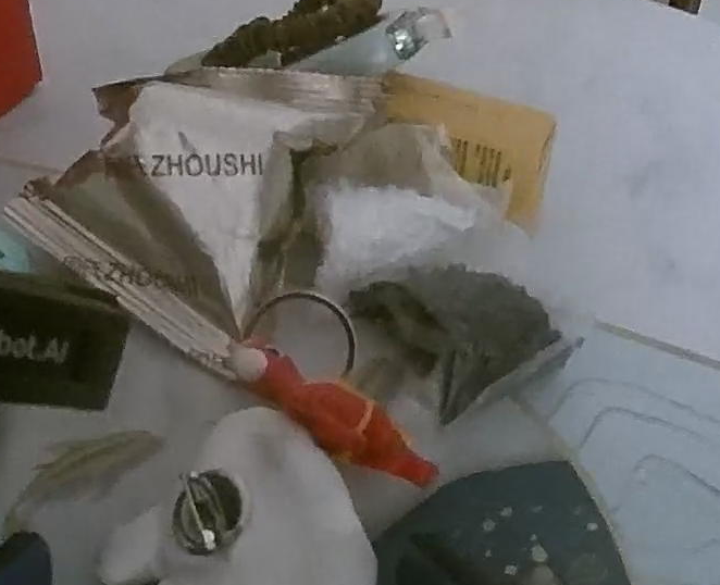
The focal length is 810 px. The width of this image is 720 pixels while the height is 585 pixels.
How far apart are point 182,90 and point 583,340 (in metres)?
0.135

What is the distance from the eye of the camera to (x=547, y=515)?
19.0cm

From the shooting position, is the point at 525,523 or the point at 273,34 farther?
the point at 273,34

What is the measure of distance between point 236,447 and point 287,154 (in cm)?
10.2

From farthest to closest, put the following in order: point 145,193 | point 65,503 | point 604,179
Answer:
point 604,179 → point 145,193 → point 65,503

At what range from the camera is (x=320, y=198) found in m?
0.232

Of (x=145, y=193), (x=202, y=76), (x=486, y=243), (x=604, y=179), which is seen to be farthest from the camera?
(x=604, y=179)

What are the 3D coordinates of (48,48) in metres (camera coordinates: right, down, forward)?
(-0.146, -0.121, 0.359)

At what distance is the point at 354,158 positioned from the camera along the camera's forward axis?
23.8 cm

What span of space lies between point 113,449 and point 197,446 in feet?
0.071

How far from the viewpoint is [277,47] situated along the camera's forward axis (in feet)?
0.893

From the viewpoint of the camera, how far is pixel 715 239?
0.279m

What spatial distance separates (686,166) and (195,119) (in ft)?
0.660

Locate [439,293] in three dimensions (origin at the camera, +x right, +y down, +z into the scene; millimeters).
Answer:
(21, 0, 212)

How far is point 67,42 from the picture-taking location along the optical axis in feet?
1.186

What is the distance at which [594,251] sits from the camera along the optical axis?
0.267 metres

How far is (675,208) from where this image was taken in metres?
0.291

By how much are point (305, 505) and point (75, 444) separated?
74 mm

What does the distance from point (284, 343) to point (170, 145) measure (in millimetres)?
64

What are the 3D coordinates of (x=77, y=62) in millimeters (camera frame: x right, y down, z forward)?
(-126, -108, 346)

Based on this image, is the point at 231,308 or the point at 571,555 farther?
the point at 231,308

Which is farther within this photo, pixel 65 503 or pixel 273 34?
pixel 273 34

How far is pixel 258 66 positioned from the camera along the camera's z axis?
273 millimetres
